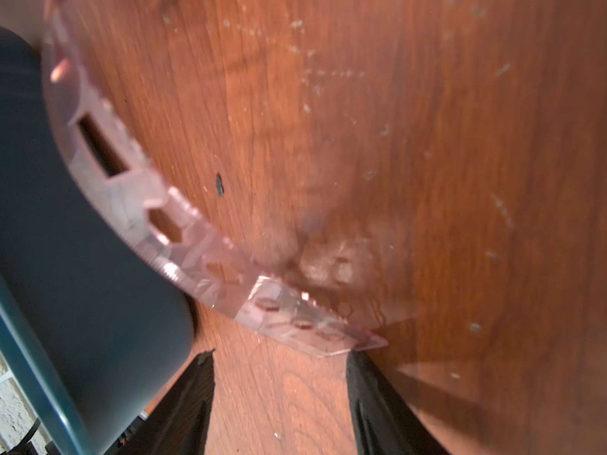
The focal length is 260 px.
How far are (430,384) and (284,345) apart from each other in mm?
55

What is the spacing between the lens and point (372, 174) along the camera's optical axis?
0.072m

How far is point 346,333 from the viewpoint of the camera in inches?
3.64

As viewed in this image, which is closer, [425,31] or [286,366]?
[425,31]

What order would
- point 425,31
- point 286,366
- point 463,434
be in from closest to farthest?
1. point 425,31
2. point 463,434
3. point 286,366

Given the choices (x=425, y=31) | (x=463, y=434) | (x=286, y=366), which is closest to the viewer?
(x=425, y=31)

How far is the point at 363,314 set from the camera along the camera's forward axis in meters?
0.087

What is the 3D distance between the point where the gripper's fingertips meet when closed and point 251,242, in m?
0.047

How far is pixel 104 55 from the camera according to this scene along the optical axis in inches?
4.27

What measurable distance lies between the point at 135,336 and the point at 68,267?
0.038 metres

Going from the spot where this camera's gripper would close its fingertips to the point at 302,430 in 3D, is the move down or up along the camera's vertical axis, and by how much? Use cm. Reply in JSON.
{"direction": "down", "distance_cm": 4.2}

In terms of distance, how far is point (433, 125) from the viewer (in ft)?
0.203

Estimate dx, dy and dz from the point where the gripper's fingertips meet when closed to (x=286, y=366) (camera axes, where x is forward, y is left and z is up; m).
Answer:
(0.020, 0.002, -0.009)

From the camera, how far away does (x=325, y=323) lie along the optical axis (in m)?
0.095

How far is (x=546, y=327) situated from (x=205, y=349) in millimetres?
149

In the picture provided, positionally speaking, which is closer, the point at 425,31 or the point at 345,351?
the point at 425,31

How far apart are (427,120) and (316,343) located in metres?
0.080

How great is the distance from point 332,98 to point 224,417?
182 millimetres

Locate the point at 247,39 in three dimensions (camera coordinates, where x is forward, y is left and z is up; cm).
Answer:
(7.6, 1.7, 5.3)

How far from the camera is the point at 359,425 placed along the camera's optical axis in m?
0.089

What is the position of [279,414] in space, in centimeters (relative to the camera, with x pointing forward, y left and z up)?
(13.0, 1.3, -8.8)

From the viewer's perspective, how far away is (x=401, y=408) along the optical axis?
73 mm

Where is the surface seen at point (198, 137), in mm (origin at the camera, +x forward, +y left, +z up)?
(97, 41, 33)

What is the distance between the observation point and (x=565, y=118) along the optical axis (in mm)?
52

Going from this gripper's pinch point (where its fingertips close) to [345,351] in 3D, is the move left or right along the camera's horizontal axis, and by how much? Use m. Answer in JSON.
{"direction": "right", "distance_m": 0.021}

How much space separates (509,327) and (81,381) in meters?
0.138
